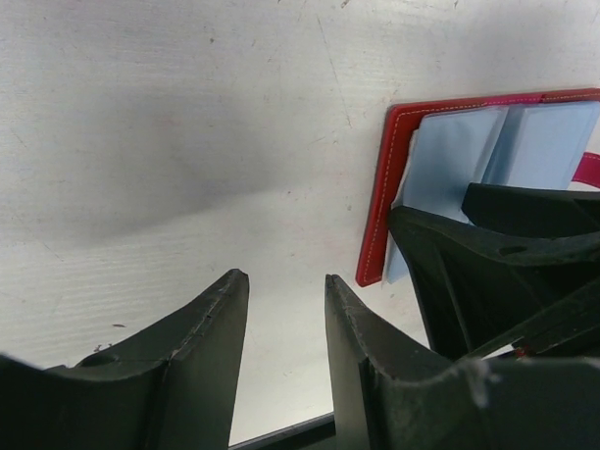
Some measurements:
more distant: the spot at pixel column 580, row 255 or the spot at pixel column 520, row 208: the spot at pixel column 520, row 208
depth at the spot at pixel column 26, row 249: 15.1 cm
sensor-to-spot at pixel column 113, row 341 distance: 18.8 cm
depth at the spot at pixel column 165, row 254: 17.8 cm
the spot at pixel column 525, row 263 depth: 13.8 cm
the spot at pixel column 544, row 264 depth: 13.2 cm
